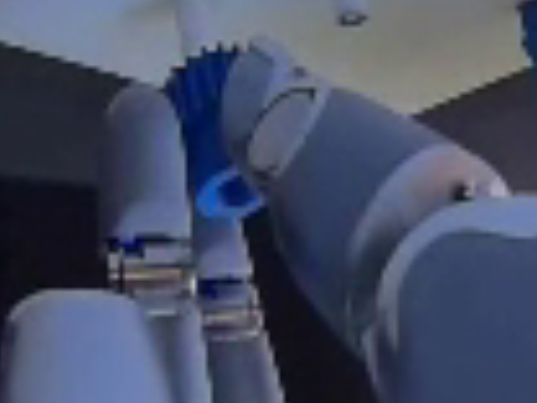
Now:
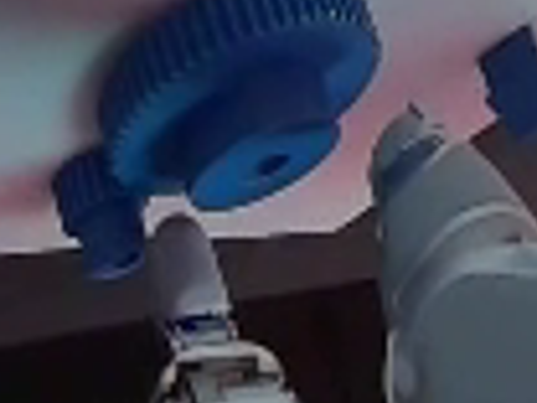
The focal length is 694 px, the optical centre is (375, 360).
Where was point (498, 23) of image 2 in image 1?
out of view
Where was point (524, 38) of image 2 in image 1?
out of view
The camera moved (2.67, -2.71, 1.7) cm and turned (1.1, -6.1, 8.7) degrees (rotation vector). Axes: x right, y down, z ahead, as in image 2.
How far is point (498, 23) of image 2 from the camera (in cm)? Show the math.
Same point in image 1: out of view, so can't triangulate
Estimated depth ≈ 18.5 cm
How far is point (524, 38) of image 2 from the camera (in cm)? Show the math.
Same point in image 1: out of view, so can't triangulate
Estimated depth ≈ 19.4 cm
